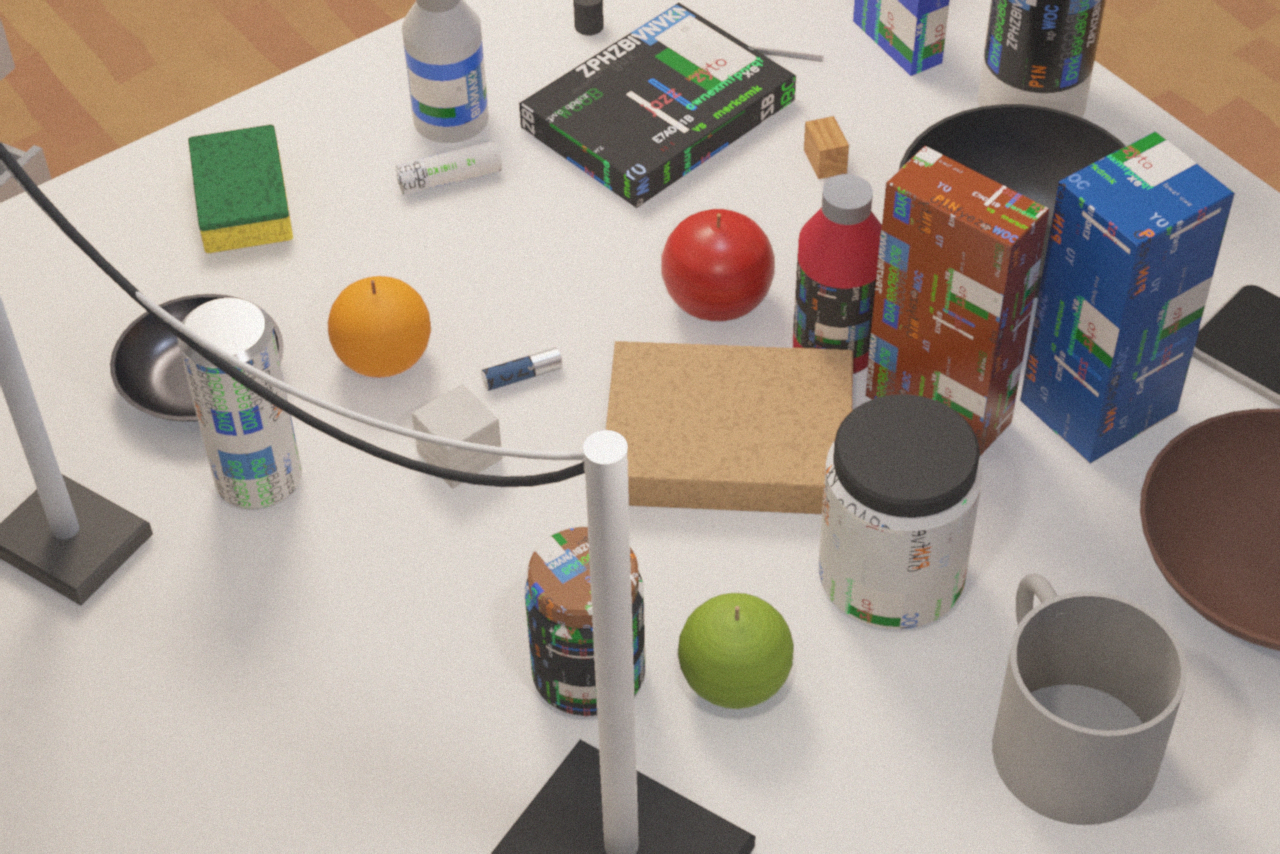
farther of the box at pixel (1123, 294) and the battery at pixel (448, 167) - the battery
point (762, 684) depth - 116 cm
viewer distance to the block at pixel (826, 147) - 146 cm
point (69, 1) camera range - 276 cm
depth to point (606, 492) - 89 cm
